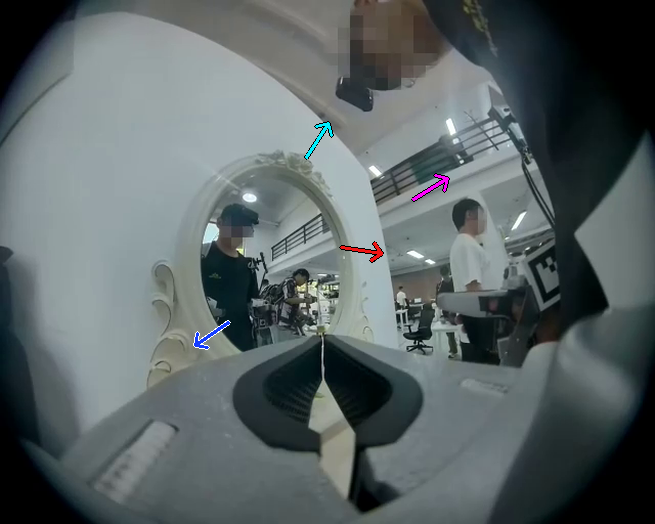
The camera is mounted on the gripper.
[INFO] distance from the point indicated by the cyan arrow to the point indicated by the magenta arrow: 3.6 m
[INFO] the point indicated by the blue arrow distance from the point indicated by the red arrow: 0.9 m
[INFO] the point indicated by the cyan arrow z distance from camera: 3.6 m
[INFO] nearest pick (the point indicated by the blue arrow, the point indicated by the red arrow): the point indicated by the blue arrow
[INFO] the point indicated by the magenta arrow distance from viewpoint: 2.2 m
